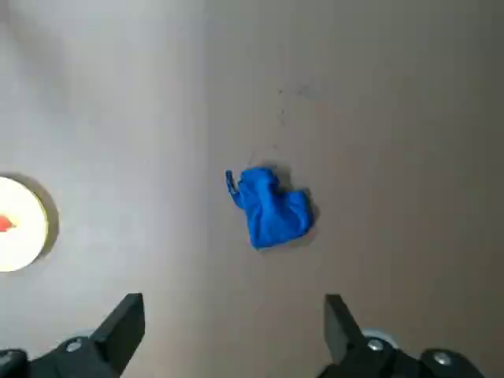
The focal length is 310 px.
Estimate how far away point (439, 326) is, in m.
0.568
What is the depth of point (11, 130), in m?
0.578
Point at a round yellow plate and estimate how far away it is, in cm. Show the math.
Location: (21, 243)
Edge pixels: (24, 186), (24, 266)
Span in pixels = 266 − 186 = 80 px
Real span ≈ 15.8 cm
Depth = focal length × real span / span in pixels = 310 × 15.8 / 80 = 61.2 cm
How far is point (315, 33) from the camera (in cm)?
52.5
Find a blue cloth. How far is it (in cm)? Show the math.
Location: (279, 216)
Edge pixels: (256, 167), (287, 240)
Span in pixels = √((287 − 256)² + (240 − 167)²) = 79 px
Real span ≈ 14.0 cm
Depth = focal length × real span / span in pixels = 310 × 14.0 / 79 = 54.9 cm
